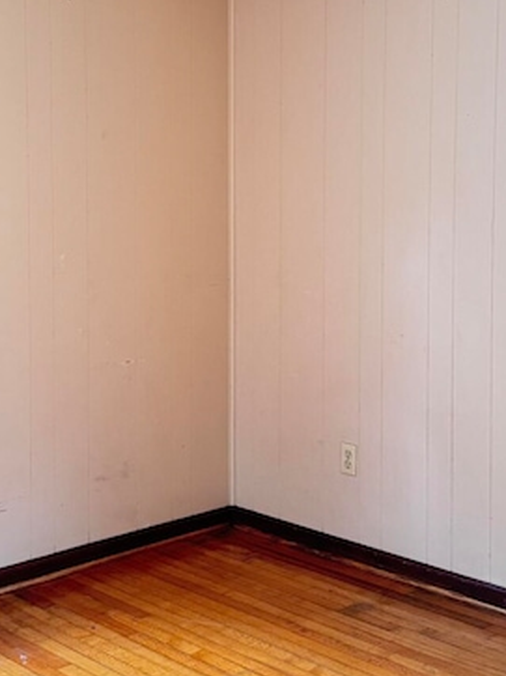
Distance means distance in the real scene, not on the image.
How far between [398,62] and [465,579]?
1.92 metres

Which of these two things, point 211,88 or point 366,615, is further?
point 211,88

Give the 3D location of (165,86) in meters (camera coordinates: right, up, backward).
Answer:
(-0.37, 1.05, -4.54)

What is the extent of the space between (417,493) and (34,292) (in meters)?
1.63

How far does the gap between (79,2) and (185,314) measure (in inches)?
54.0

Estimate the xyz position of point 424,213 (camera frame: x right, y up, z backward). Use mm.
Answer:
(639, 465, -4110)

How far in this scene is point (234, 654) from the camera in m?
3.65

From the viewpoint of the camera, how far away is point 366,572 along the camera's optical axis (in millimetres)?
4406

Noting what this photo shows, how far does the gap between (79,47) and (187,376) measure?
1.46 m

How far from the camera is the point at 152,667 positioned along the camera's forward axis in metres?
3.54

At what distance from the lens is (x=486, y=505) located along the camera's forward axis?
402cm

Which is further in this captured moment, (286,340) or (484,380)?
(286,340)

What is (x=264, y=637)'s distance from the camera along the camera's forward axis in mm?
3782

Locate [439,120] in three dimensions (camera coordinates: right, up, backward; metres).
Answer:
(0.68, 0.80, -4.01)

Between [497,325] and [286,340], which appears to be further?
[286,340]

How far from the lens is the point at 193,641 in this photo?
148 inches

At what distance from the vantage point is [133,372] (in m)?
4.56

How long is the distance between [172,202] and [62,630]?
1.78m

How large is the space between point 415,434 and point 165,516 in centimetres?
119

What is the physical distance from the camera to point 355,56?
4277mm

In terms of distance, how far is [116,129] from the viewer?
4.38 m
